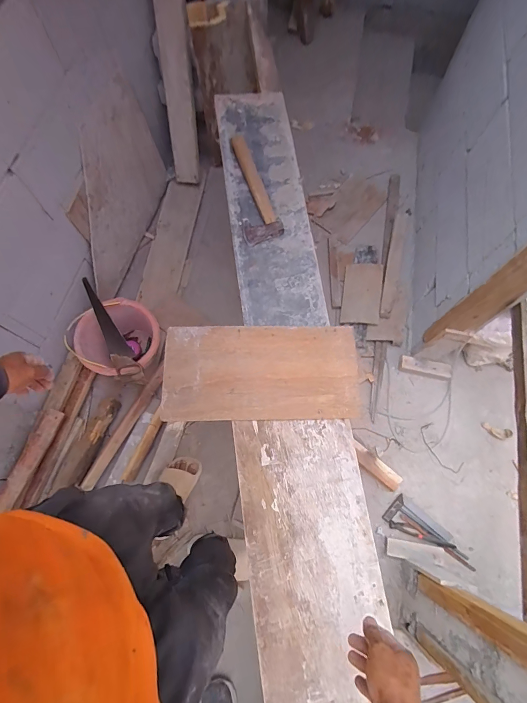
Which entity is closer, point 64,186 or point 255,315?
point 255,315

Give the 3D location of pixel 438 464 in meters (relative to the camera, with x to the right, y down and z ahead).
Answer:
(0.662, 0.435, 1.273)

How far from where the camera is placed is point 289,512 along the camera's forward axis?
0.664 metres

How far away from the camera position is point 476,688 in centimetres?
70.1

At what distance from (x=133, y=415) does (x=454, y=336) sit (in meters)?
1.189

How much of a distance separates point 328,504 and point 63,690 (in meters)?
0.556

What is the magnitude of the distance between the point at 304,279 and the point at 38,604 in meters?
0.748

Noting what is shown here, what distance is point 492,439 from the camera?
1.320 m

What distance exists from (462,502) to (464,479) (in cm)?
8.3

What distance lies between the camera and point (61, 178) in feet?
3.562

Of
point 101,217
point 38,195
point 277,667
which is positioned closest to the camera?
point 277,667

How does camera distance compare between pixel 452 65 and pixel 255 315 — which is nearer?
pixel 255 315

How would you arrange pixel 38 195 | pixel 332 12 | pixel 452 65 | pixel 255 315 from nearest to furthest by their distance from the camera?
1. pixel 255 315
2. pixel 38 195
3. pixel 452 65
4. pixel 332 12

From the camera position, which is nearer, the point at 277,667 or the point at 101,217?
the point at 277,667

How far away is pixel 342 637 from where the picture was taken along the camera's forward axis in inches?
23.17

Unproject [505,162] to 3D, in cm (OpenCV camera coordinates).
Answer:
(78.6, -60.6, 116.3)

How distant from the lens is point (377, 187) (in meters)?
1.630

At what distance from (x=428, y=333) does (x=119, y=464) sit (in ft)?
4.062

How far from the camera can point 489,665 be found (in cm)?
68.6

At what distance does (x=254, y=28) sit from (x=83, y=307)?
1.046 metres

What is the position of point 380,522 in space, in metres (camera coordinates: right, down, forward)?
(0.425, 0.624, 1.199)

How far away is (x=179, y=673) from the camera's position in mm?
417

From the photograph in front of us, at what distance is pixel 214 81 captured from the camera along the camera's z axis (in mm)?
1310
